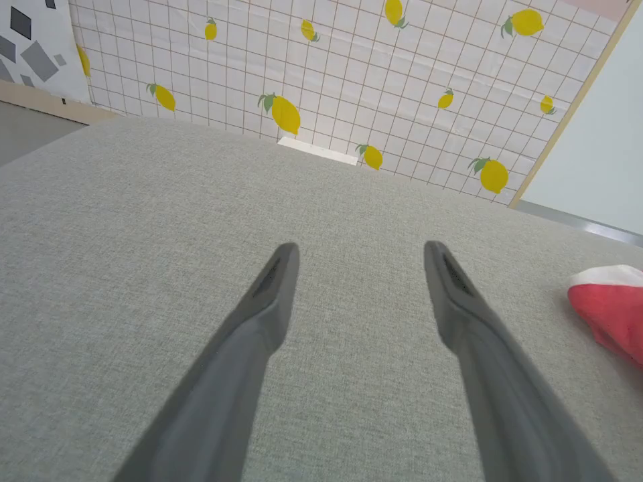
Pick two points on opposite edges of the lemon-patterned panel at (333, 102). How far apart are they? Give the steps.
Physical size ≈ 125.7 cm
Edge pixels: (94, 102), (572, 102)
Size in the image = 572 - 94 = 478 px
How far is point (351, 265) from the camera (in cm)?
24.6
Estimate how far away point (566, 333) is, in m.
0.241
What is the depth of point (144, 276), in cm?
20.2
